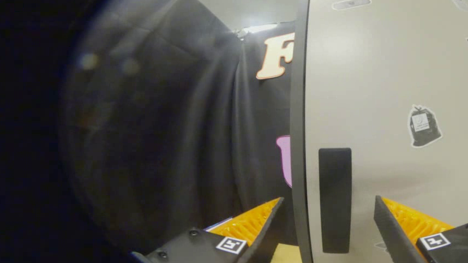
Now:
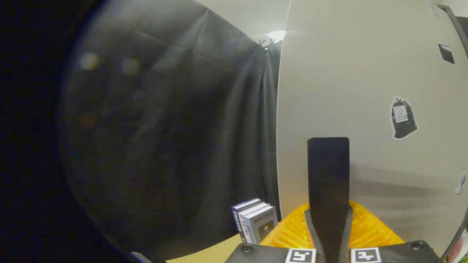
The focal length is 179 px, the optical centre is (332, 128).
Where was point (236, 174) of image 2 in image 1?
[204, 184]
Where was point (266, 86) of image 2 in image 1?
[239, 81]
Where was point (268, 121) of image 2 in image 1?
[239, 121]
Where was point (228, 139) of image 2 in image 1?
[194, 142]
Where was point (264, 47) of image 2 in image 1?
[240, 37]
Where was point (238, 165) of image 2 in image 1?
[205, 173]
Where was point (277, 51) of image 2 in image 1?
[253, 42]
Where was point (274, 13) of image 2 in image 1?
[253, 6]
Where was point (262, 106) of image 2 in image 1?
[232, 104]
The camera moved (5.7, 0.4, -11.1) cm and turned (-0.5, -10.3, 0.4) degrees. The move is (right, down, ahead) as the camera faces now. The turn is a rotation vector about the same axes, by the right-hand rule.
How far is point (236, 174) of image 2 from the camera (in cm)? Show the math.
In image 1: (204, 184)
Lens distortion: too large to triangulate
Depth ≈ 79.9 cm
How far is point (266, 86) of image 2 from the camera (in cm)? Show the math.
In image 1: (239, 81)
Lens distortion: too large to triangulate
Depth ≈ 102.6 cm
